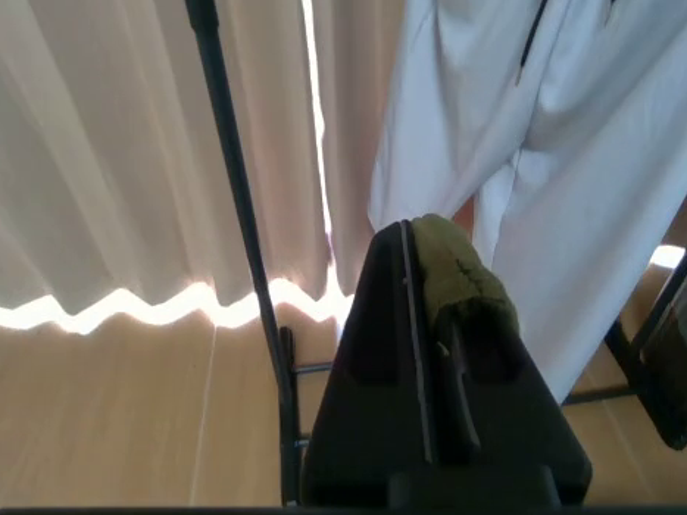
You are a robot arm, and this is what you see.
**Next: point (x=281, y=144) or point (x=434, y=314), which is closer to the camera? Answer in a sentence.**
Depth-wise, of point (x=281, y=144) and point (x=434, y=314), the nearer is point (x=434, y=314).

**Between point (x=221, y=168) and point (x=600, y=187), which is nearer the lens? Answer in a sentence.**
Between point (x=600, y=187) and point (x=221, y=168), the one closer to the camera is point (x=600, y=187).

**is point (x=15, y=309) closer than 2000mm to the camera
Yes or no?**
Yes.

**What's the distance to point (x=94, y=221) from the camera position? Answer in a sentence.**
The camera sees point (x=94, y=221) at a depth of 1040mm.

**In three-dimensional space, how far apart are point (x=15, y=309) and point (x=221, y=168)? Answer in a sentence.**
The straight-line distance between point (x=15, y=309) and point (x=221, y=168) is 656mm.

